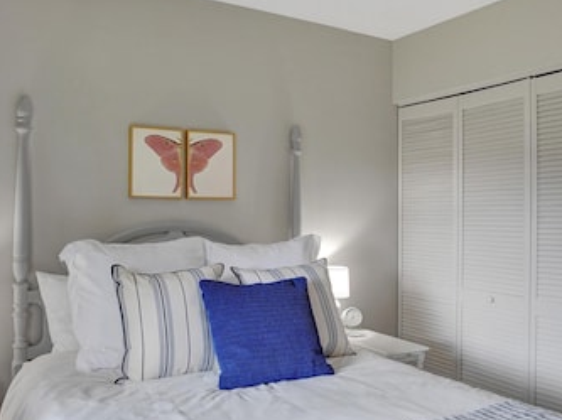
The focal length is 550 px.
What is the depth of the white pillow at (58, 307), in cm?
239.5
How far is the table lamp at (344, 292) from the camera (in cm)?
311.5
